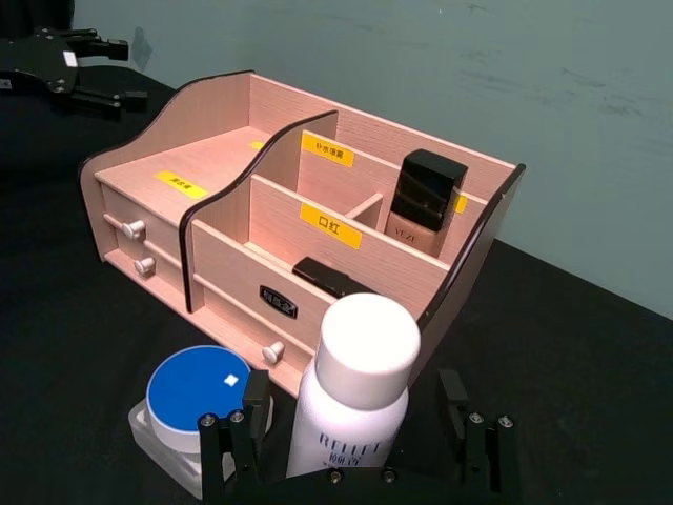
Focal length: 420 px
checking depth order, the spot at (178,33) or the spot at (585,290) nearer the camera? The spot at (585,290)
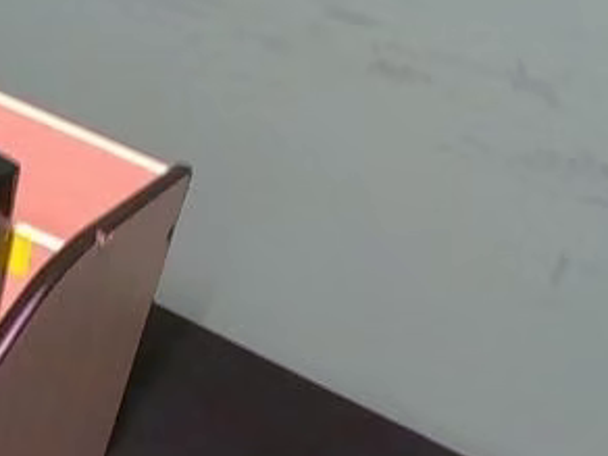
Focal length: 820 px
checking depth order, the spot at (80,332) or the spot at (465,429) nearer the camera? The spot at (80,332)
